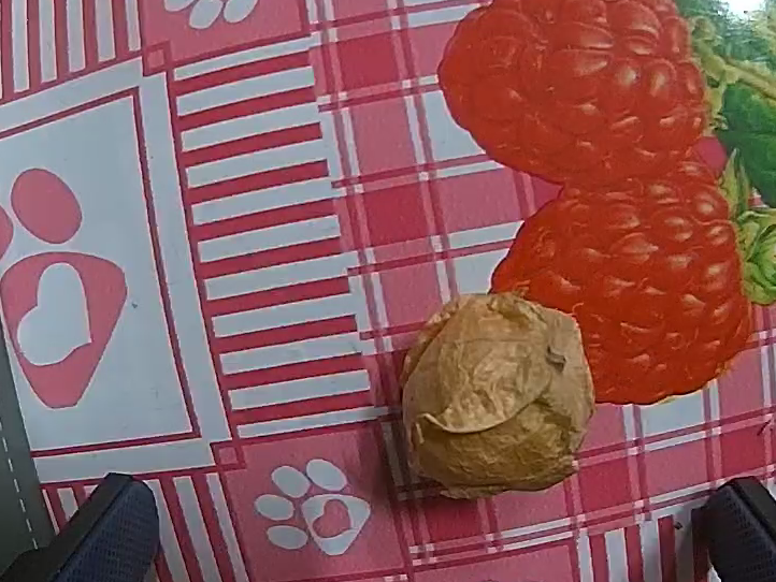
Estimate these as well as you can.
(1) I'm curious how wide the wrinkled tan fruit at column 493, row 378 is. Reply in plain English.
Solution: About 2.7 centimetres across.
